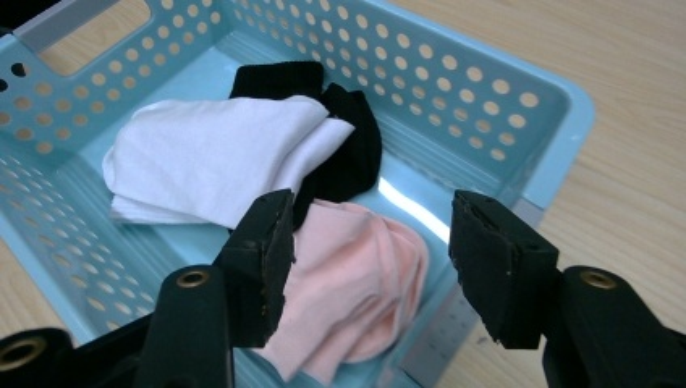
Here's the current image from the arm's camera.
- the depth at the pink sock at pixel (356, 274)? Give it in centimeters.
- ~18.8 centimeters
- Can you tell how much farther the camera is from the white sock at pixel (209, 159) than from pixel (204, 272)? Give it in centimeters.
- ~14.0 centimeters
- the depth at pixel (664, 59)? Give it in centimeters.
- ~26.4 centimeters
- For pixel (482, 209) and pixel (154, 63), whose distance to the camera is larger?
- pixel (154, 63)
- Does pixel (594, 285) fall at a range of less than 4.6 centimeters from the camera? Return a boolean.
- false
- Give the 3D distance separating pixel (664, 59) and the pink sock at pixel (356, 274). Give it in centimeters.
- ~28.6 centimeters
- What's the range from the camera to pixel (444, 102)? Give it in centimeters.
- ~21.1 centimeters
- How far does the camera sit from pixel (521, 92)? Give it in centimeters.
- ~17.2 centimeters
